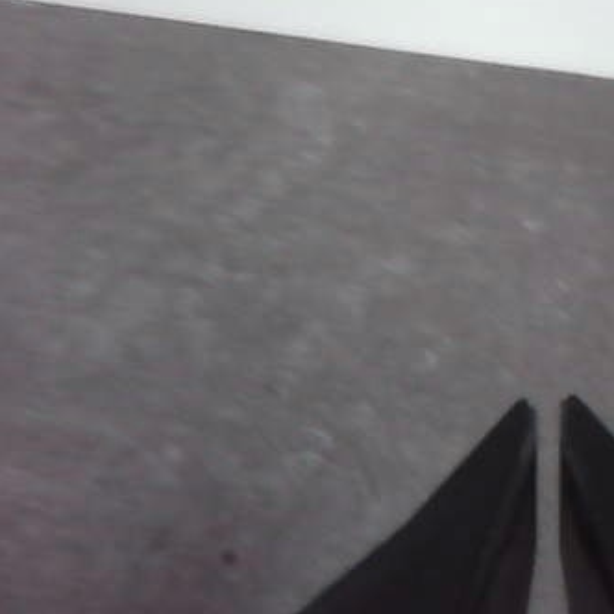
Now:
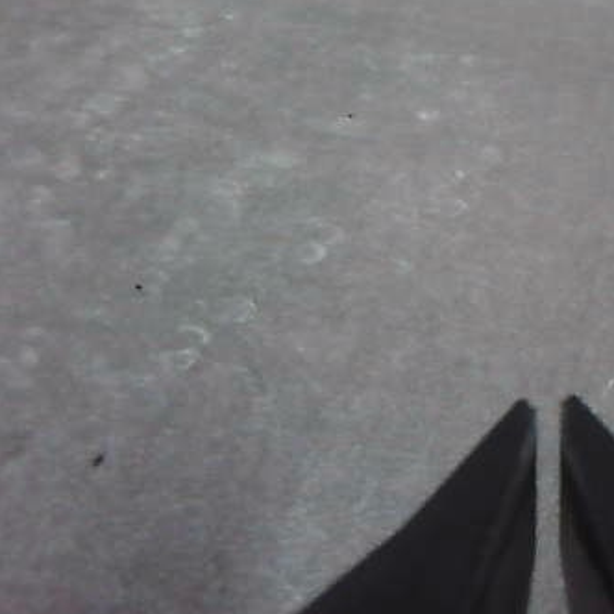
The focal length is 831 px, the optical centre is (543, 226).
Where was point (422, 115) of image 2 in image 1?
[528, 224]
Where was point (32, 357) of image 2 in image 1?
[176, 454]
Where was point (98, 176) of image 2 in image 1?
[239, 279]
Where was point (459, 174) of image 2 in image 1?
[561, 286]
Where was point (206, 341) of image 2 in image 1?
[327, 445]
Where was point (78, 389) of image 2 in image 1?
[217, 485]
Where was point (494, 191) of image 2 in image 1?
[594, 303]
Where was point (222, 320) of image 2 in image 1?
[343, 425]
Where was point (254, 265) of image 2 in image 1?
[372, 370]
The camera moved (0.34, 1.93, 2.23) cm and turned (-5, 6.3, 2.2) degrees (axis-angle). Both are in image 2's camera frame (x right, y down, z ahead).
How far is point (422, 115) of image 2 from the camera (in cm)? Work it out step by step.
Same point in image 1: (528, 224)
Lens distortion: small
Without the rotation = (528, 224) rotated by (5, -6.3, -2.2) degrees = (434, 153)
Disparity in y = 153 - 115 = 38 px
Pixels from centre = 153 - 226 = -73 px
Depth = (focal length · move down - pixels from centre · move ahead) / disparity = (831 · 1.93 - (-73) · 2.23) / 38 = (1603.83 - (-162.79)) / 38 = 1766.62 / 38 = 46.5 cm
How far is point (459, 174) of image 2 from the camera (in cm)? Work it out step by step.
Same point in image 1: (561, 286)
Lens distortion: small
Without the rotation = (561, 286) rotated by (5, -6.3, -2.2) degrees = (470, 214)
Disparity in y = 214 - 174 = 40 px
Pixels from centre = 214 - 226 = -12 px
Depth = (focal length · move down - pixels from centre · move ahead) / disparity = (831 · 1.93 - (-12) · 2.23) / 40 = (1603.83 - (-26.76)) / 40 = 1630.59 / 40 = 40.8 cm
